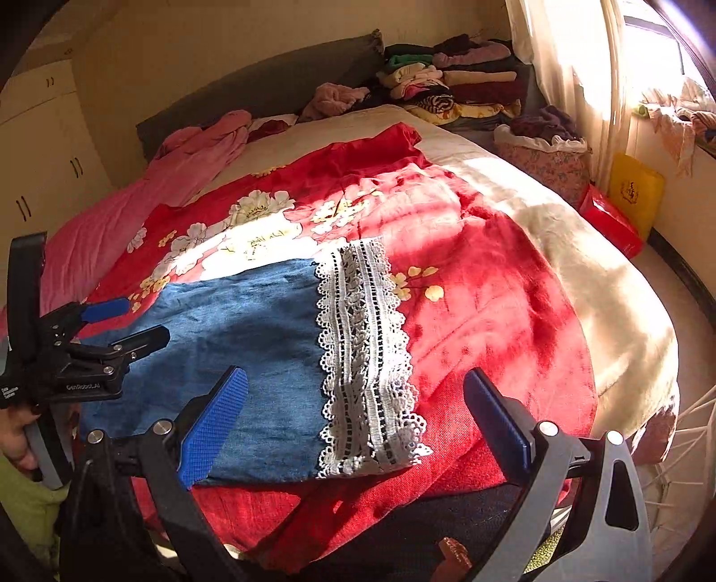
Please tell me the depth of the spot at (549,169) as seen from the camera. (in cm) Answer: 100.5
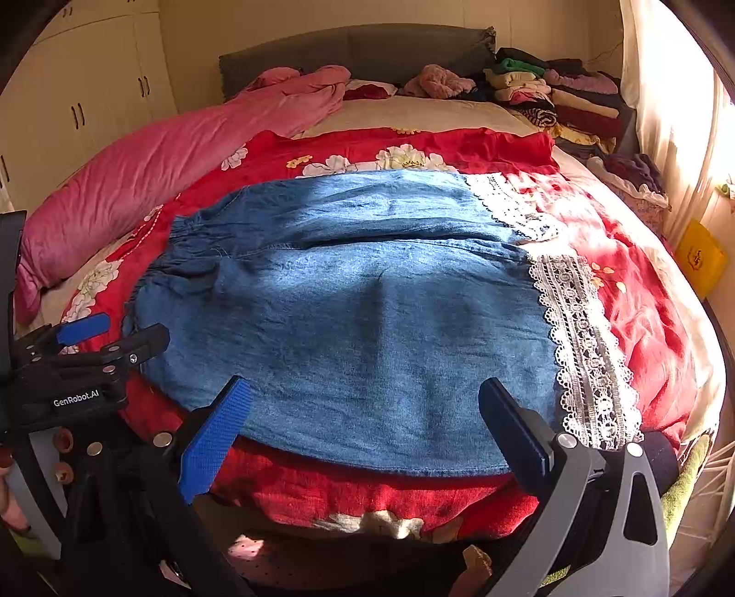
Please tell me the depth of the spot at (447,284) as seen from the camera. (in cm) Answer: 24.0
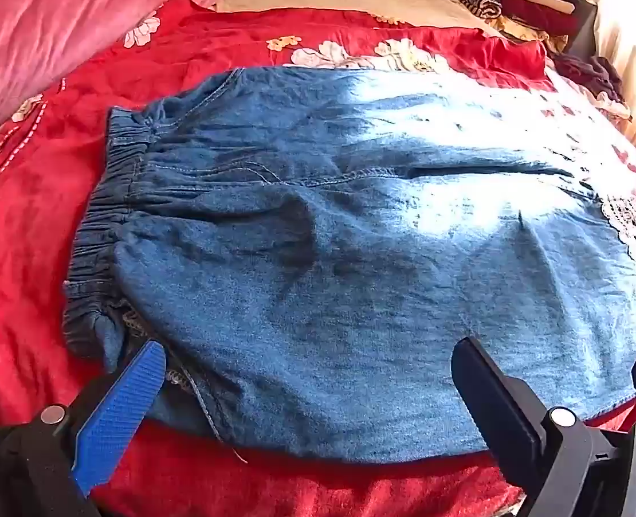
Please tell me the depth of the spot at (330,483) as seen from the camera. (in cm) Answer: 16.0
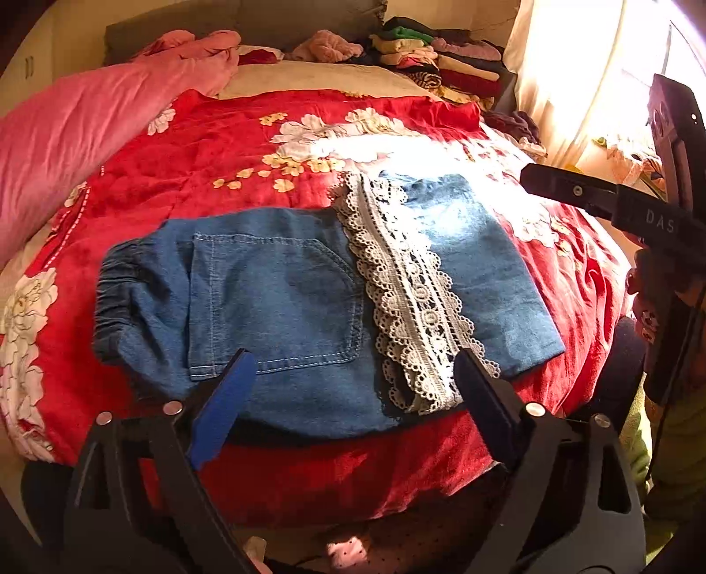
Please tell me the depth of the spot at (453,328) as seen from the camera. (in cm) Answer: 18.5
